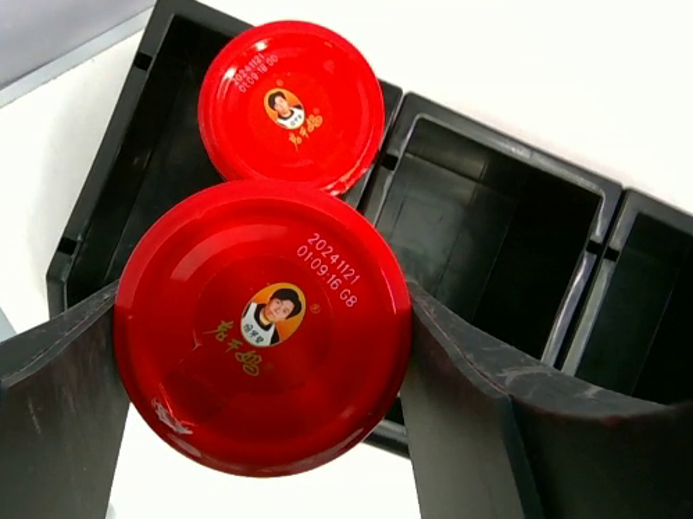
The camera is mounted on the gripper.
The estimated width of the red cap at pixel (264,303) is seven centimetres.
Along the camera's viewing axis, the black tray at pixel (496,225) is thirty-three centimetres out.
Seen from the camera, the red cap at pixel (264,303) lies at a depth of twelve centimetres.
